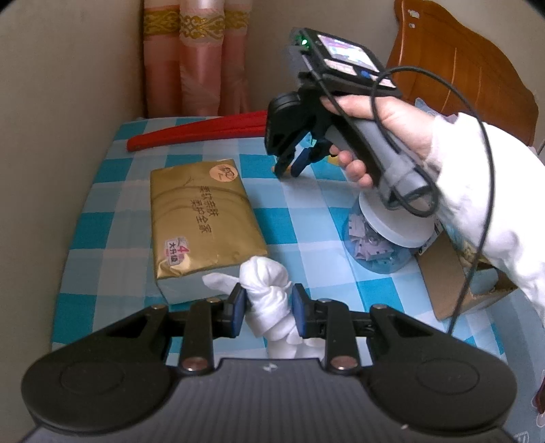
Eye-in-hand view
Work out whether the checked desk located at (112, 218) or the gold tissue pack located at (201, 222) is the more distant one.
The checked desk
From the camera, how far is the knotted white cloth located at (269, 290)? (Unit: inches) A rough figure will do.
~5 inches
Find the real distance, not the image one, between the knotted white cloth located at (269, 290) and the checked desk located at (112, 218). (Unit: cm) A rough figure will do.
~23 centimeters
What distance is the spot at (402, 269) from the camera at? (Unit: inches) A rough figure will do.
~11 inches
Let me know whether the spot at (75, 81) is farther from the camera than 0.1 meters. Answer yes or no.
Yes
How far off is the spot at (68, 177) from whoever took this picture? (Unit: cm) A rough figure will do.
~23 centimeters
